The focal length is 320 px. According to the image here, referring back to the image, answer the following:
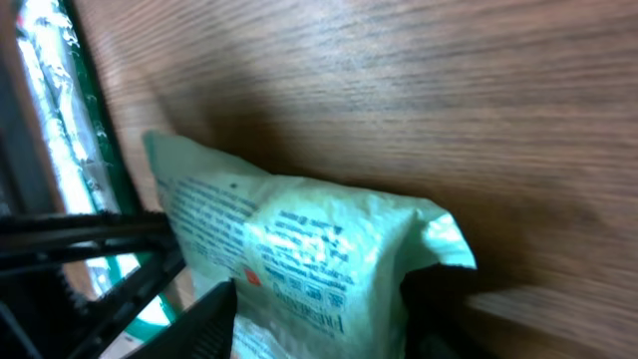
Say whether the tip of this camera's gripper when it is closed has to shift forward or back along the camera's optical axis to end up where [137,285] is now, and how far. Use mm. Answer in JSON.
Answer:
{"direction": "forward", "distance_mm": 27}

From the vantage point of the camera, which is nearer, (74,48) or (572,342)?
(572,342)

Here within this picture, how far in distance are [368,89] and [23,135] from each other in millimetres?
483

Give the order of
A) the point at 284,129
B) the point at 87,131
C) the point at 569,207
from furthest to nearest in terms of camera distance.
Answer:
the point at 87,131
the point at 284,129
the point at 569,207

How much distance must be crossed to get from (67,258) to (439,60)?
13.1cm

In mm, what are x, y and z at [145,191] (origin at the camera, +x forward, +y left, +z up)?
(201, 107, -8)

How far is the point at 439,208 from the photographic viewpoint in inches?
2.90

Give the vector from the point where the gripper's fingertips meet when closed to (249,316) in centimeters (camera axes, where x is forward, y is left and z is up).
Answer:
(0.6, 2.0, -0.8)

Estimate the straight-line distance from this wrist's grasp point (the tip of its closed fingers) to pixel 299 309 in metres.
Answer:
0.010

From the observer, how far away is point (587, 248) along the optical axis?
6.3cm

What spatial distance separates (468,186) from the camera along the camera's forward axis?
74 millimetres

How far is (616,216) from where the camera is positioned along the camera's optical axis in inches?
2.31

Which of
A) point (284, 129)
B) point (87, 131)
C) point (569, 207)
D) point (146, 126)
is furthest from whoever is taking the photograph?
point (87, 131)

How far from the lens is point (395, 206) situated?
0.250ft

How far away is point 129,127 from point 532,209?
203mm

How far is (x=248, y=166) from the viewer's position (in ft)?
0.365

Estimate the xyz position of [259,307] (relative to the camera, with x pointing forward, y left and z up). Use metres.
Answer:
(0.097, 0.017, -0.039)

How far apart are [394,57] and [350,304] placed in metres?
0.059

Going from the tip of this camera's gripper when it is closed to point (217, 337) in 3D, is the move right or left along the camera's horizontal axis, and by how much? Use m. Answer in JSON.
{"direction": "left", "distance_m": 0.023}

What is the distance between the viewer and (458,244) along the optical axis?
0.237 ft

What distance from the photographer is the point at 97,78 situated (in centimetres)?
20.1

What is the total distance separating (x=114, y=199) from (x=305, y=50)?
0.173 m

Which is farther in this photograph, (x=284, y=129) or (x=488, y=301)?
(x=284, y=129)

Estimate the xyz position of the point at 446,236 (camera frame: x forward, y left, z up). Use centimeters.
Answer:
(7.3, -2.9, -1.3)

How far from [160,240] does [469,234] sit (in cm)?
11.0

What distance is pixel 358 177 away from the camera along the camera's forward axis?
0.094m

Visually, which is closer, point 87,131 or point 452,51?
point 452,51
